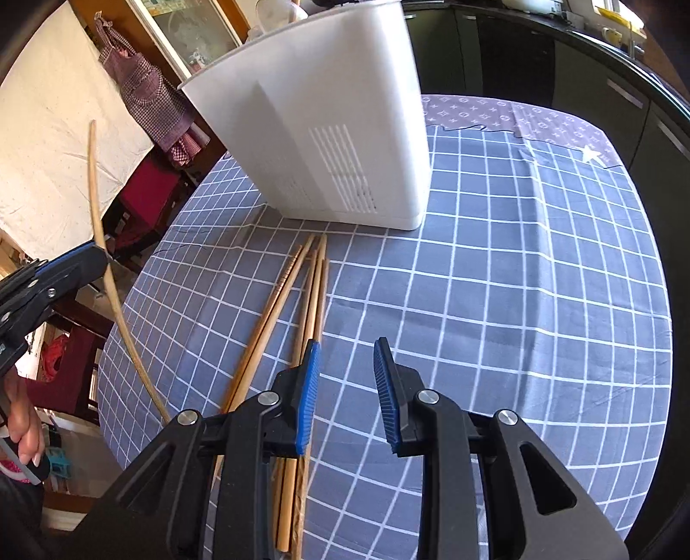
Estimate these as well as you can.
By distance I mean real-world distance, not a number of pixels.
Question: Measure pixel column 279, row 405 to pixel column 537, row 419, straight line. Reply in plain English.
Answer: Pixel column 537, row 419 lies at a distance from pixel column 279, row 405 of about 14.2cm.

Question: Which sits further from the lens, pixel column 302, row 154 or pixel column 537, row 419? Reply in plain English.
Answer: Checking pixel column 537, row 419 against pixel column 302, row 154, the farther from the camera turns out to be pixel column 302, row 154.

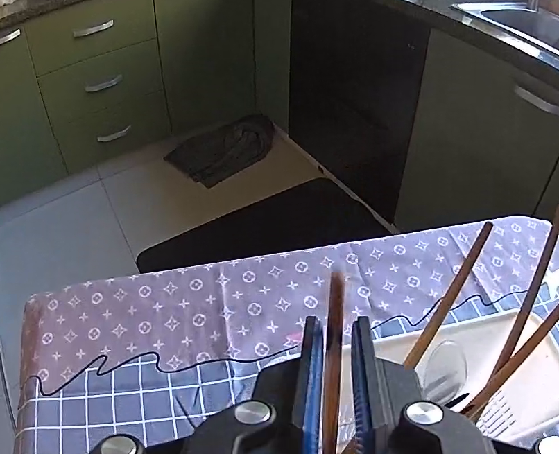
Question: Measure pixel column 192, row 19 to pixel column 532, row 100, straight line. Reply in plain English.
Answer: Pixel column 532, row 100 lies at a distance from pixel column 192, row 19 of about 124.0cm.

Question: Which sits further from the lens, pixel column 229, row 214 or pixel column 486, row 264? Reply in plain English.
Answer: Checking pixel column 486, row 264 against pixel column 229, row 214, the farther from the camera turns out to be pixel column 229, row 214.

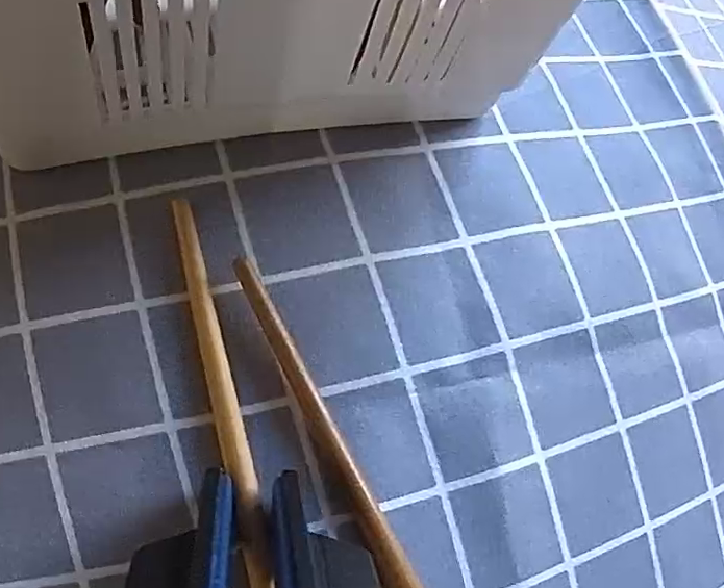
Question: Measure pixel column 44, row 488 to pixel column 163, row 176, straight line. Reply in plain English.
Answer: Pixel column 163, row 176 lies at a distance from pixel column 44, row 488 of about 7.7cm.

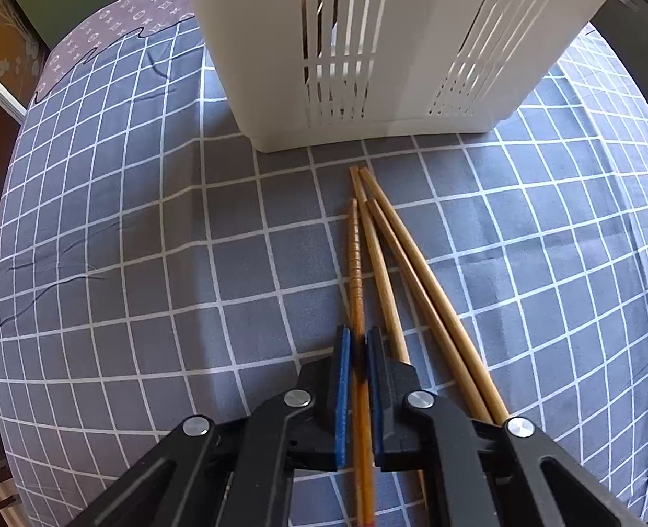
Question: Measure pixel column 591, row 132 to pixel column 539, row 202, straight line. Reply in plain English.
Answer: Pixel column 539, row 202 lies at a distance from pixel column 591, row 132 of about 9.2cm.

